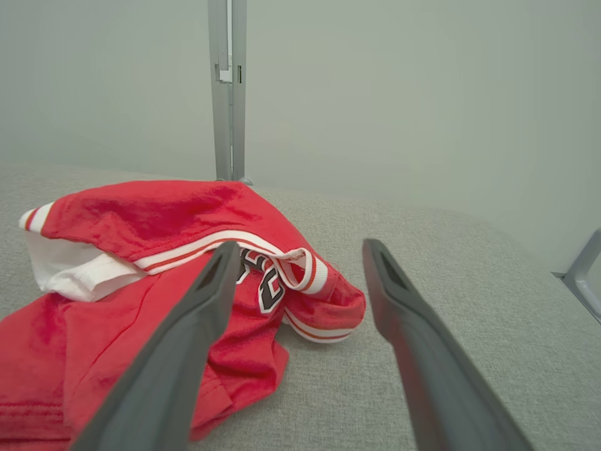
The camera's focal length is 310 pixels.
**Quick check: how far is the surface at <62, 44> from the surface at <25, 364>, in cm? Reply in plain English.**
Straight line: 72.0 centimetres.

**Quick check: how far is the surface at <259, 224> from the surface at <555, 226>, in cm? Reply in plain English.**
Straight line: 91.1 centimetres.

**Quick check: how far is the surface at <554, 266> from the surface at <108, 336>, in cm? Reply in plain English.**
Straight line: 110.3 centimetres.

**Which has more distance from the camera: the surface at <555, 226> or the surface at <25, 364>? Reply in plain English.**
The surface at <555, 226> is deeper.

